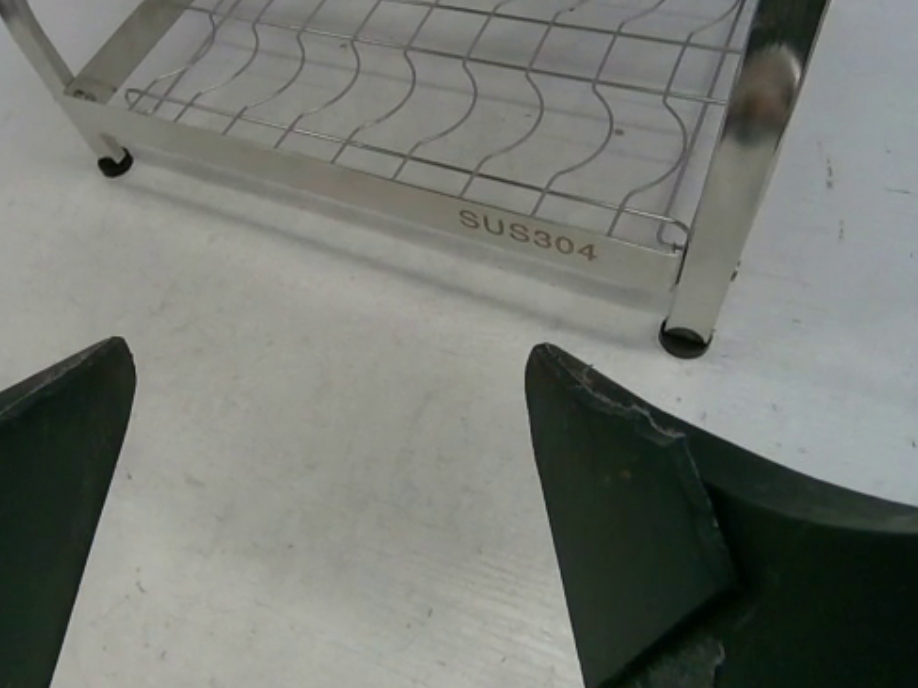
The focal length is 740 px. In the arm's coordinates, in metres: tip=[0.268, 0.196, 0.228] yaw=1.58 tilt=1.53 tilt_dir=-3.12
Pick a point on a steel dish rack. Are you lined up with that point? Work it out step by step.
Steel dish rack: pixel (542, 57)
Spot straight below the gripper: (455, 606)
Offset right in the image ≈ 0.082 m
Offset up in the image ≈ 0.328 m
Image right, in the arm's axes = (cos(yaw), sin(yaw)) = (cos(1.58), sin(1.58)) = (-0.009, 1.000)
Image up, in the arm's axes = (-sin(yaw), cos(yaw)) = (-1.000, -0.009)
Move = offset right × image right + offset up × image up = 0.082 × (-0.009, 1.000) + 0.328 × (-1.000, -0.009) = (-0.329, 0.079) m
Goal = tip + move = (0.268, 0.196) + (-0.329, 0.079) = (-0.061, 0.275) m
Distance to move = √((-0.329)² + 0.079²) = 0.338 m
Lined up (within 0.02 m)? 0.338 ≥ 0.02, so no
